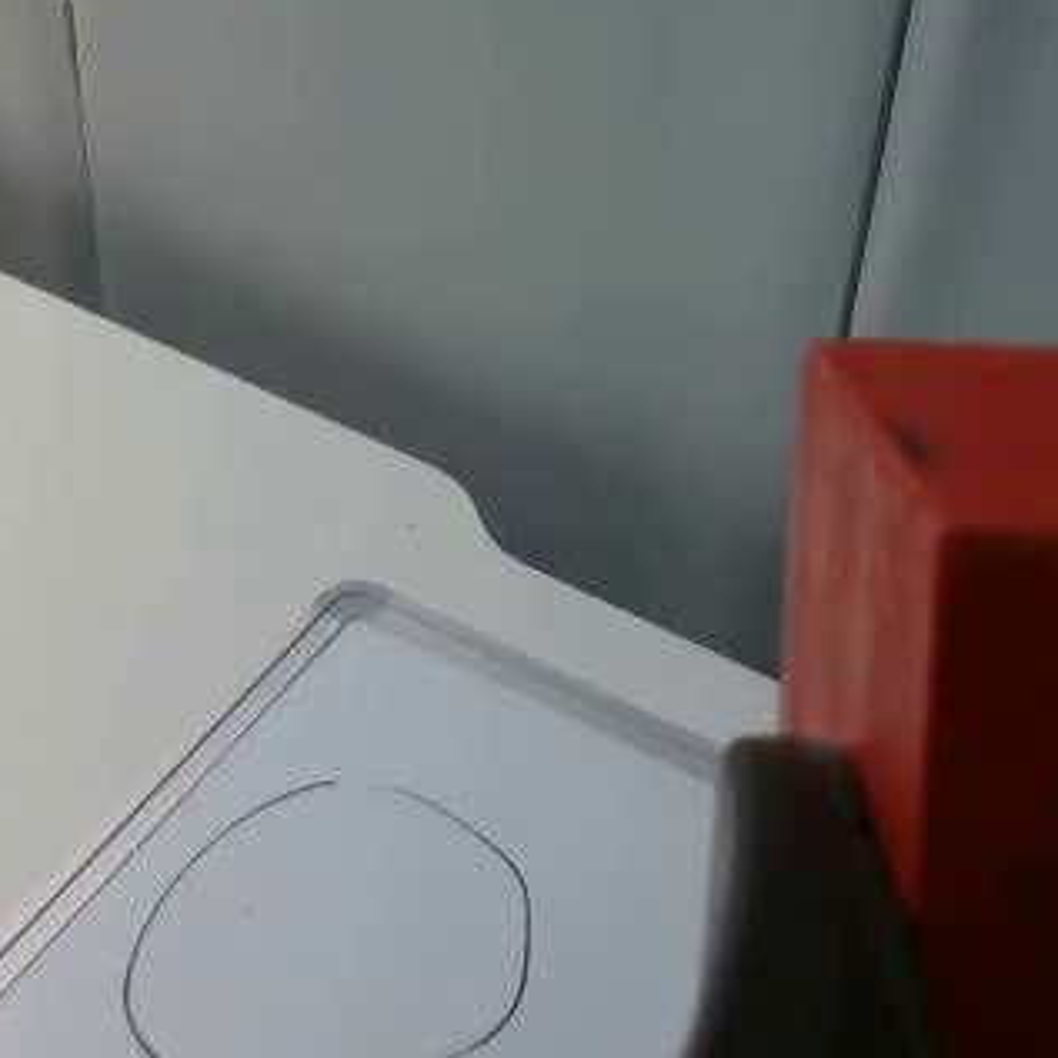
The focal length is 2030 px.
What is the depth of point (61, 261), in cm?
104.8
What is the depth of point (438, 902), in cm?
69.9
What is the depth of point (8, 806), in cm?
73.2
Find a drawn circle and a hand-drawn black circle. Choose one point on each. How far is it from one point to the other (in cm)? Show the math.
Drawn circle: at (342, 942), depth: about 68.4 cm
Hand-drawn black circle: at (282, 819), depth: about 72.4 cm
Difference in the image plane: about 4.0 cm
Depth difference = 72.4 - 68.4 = 4.0 cm
Distance = sqrt(difference in the image plane^2 + depth difference^2) = sqrt(4.0^2 + 4.0^2) = 5.7 cm
